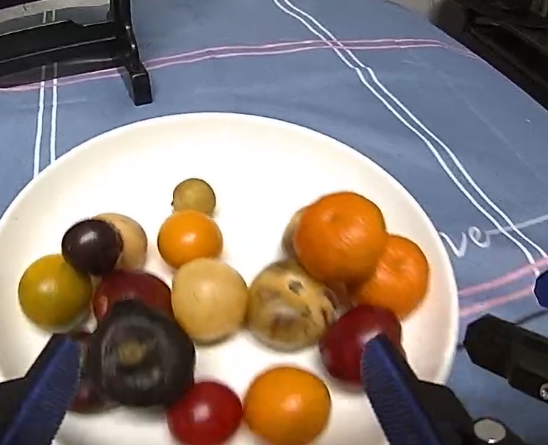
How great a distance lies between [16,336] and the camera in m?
0.191

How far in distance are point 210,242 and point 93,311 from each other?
0.070m

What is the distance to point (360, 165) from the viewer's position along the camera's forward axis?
0.297 meters

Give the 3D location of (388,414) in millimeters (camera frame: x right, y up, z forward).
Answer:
(29, -46, 101)

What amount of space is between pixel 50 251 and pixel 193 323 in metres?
0.104

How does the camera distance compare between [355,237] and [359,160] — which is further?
[359,160]

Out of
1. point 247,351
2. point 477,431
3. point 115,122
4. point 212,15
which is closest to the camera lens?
point 477,431

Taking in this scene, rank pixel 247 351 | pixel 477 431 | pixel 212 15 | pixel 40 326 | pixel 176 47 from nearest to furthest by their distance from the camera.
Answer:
pixel 477 431 → pixel 40 326 → pixel 247 351 → pixel 176 47 → pixel 212 15

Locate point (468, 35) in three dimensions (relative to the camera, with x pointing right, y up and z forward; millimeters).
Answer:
(572, 528, 1141)

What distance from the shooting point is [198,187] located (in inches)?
10.52

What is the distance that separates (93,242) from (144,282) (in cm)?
3.0

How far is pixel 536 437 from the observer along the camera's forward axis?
199mm

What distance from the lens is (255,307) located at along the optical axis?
8.32 inches

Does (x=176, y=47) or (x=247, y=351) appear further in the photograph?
(x=176, y=47)

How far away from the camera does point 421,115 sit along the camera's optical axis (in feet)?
1.302

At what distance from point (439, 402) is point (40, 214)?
0.237m

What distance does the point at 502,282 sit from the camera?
0.272 metres

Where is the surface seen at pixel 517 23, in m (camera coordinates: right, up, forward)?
(0.650, 0.508, 0.976)

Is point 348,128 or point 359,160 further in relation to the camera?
point 348,128

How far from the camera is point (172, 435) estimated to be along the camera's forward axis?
17.0 cm

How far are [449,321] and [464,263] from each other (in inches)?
3.06

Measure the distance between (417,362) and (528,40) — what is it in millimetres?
1052

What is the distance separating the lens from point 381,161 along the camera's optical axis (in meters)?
0.344
